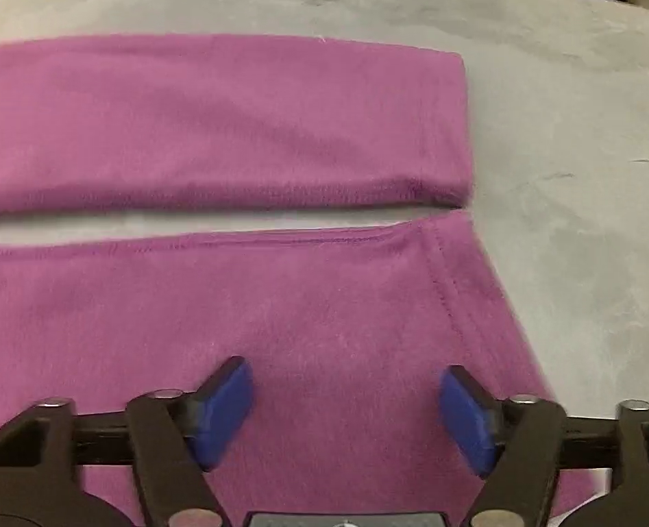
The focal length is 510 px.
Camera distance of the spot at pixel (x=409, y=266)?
17.6 cm
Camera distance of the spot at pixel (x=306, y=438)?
13.4 cm
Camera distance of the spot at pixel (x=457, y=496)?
12.4 cm
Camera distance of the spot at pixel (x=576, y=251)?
19.6 cm
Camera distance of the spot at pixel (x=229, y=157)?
21.8 cm
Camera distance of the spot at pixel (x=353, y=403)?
13.9 cm
